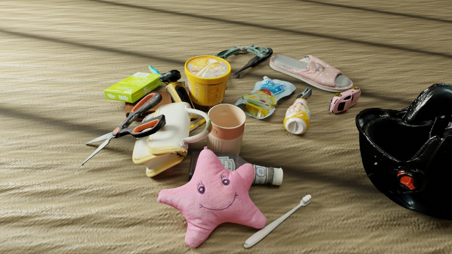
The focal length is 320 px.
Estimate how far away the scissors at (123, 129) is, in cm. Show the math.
Edges: (81, 165), (159, 102)
Real size parallel to the image plane ~ 22.0 cm
Size in the image = sqrt((159 - 81)**2 + (165 - 102)**2) = 100 px
Depth = focal length * real size / size in the image = 320 * 22.0 / 100 = 70.4 cm
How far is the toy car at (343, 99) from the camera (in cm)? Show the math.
Edges: (329, 106), (360, 94)
Real size parallel to the image plane ~ 9.3 cm
Size in the image = sqrt((360 - 329)**2 + (106 - 94)**2) = 33 px
Depth = focal length * real size / size in the image = 320 * 9.3 / 33 = 90.2 cm
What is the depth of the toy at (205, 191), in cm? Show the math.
Edges: (157, 200), (254, 172)
Real size parallel to the image plane ~ 19.0 cm
Size in the image = sqrt((254 - 157)**2 + (200 - 172)**2) = 101 px
Depth = focal length * real size / size in the image = 320 * 19.0 / 101 = 60.2 cm
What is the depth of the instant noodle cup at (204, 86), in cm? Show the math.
Edges: (207, 55), (207, 110)
Real size parallel to the image plane ~ 14.7 cm
Size in the image = 110 - 55 = 55 px
Depth = focal length * real size / size in the image = 320 * 14.7 / 55 = 85.5 cm
